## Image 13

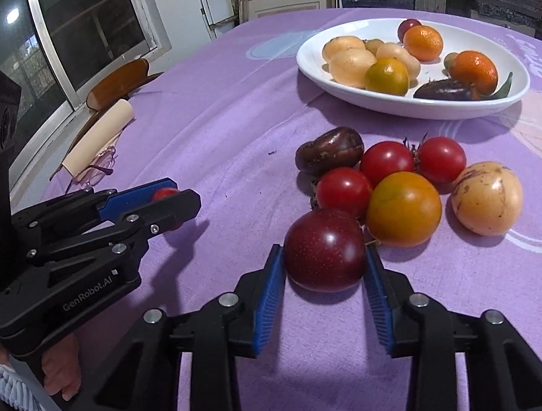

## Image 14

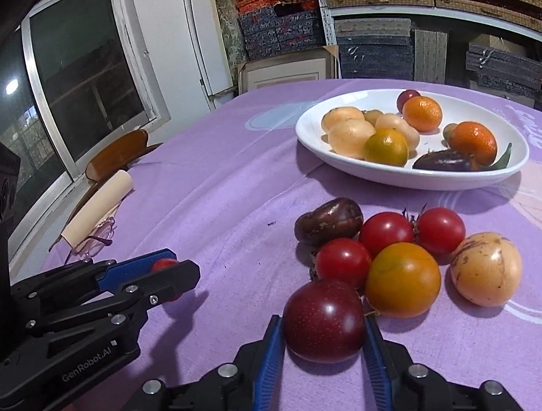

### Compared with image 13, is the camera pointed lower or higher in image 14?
Higher

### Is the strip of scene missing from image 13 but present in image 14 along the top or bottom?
Top

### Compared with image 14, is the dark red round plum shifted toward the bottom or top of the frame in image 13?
Top

